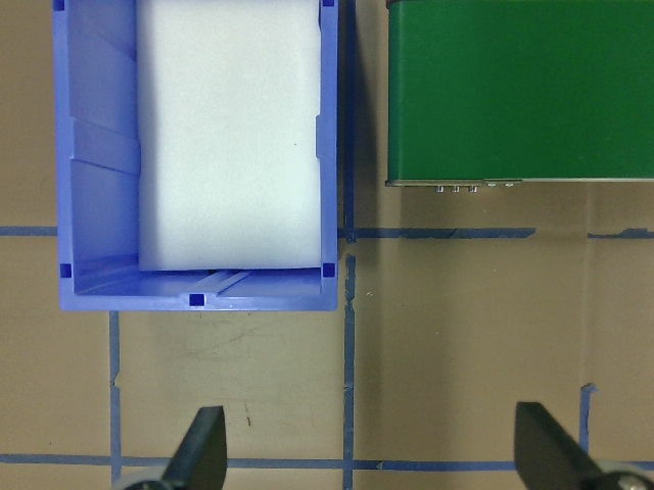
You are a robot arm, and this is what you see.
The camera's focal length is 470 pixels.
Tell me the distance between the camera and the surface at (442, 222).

47.0 cm

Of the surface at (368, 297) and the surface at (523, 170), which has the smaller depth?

The surface at (523, 170)

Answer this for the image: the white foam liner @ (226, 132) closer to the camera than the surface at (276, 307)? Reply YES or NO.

NO

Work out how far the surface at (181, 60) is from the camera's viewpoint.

43.9 cm

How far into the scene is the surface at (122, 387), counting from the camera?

48.8 cm

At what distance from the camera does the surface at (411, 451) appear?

48.3 cm

